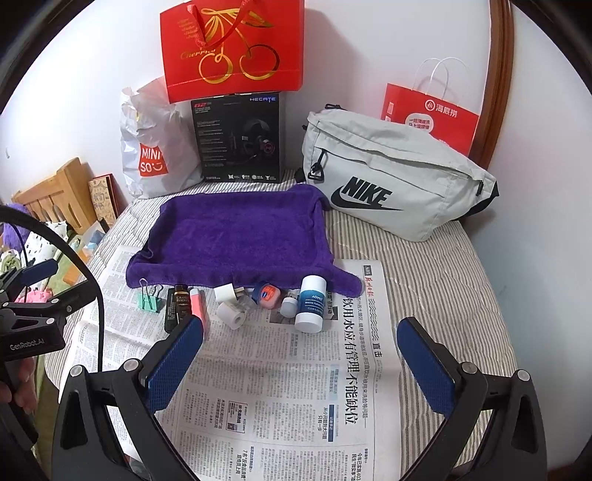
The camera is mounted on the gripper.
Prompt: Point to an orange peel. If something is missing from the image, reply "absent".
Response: absent

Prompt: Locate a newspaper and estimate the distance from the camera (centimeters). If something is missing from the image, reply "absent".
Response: <281, 387>, 23.9 cm

